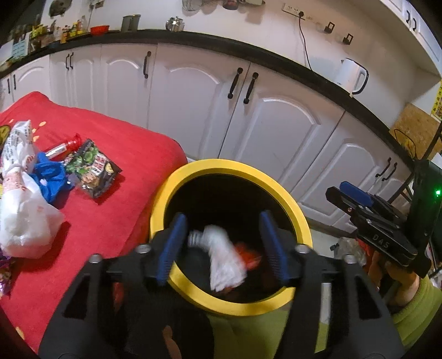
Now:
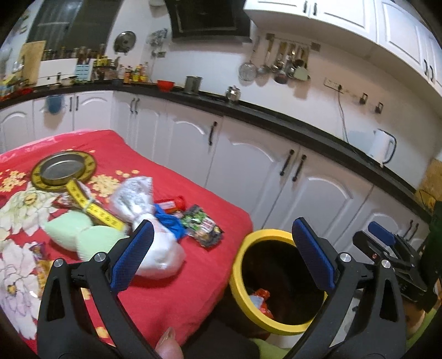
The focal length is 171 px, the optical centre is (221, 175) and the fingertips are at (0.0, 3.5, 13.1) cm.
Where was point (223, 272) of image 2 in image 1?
[123, 233]
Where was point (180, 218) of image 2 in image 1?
[68, 162]
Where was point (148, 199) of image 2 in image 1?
[26, 149]
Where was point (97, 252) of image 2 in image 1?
out of view
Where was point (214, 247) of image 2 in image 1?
[108, 196]
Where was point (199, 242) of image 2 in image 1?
[86, 192]
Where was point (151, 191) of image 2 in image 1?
[29, 137]
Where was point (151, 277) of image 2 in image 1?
[26, 256]
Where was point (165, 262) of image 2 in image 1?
[23, 233]
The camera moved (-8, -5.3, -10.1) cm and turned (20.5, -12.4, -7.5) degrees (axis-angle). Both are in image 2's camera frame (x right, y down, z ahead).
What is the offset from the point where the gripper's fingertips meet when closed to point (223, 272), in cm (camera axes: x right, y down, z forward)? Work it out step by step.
In image 1: (123, 233)
Lens distortion: too large to triangulate
Depth by eye ≈ 23.3 cm
Right of the camera ≈ 0.3 cm
Down from the camera ≈ 15.0 cm
Offset = (right, down, depth) − fingertips = (0.3, 15.0, 23.3) − (0.0, 3.5, 13.1) = (0.3, 11.5, 10.2) cm
Between the fingers? no
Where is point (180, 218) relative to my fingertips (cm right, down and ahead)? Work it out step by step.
In image 1: (68, 162)
Lens distortion: too large to triangulate
Depth by eye ≈ 28.2 cm
Right of the camera ≈ -7.0 cm
Down from the camera ≈ 7.4 cm
Offset = (right, down, depth) − fingertips = (-7.0, 7.4, 28.2) − (0.0, 3.5, 13.1) = (-7.0, 3.9, 15.1) cm
Between the fingers? no
